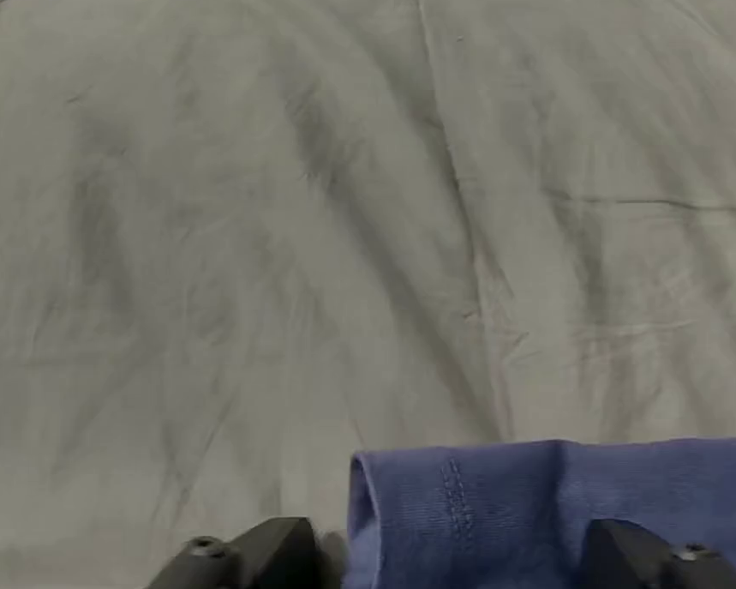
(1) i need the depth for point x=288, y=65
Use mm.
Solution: about 224 millimetres
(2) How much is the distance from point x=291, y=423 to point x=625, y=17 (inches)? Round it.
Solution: about 13 inches
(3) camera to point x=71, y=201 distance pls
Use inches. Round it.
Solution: about 7 inches
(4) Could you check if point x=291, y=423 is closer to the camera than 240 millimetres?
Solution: yes
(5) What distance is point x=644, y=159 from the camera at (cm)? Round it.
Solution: about 17 centimetres
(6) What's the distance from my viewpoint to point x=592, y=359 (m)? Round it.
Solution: about 0.12 metres
